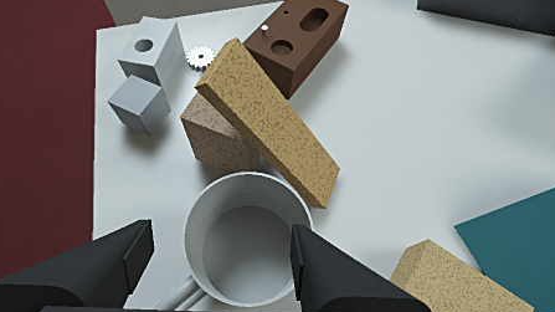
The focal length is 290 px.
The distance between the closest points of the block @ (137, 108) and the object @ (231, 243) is 10.8 centimetres.
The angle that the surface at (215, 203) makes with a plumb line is 1°.
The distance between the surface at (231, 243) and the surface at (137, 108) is 14.3 centimetres.
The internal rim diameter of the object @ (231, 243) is 7.5 centimetres.
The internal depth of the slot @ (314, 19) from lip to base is 1.3 centimetres.
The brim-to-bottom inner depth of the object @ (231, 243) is 6.3 centimetres.
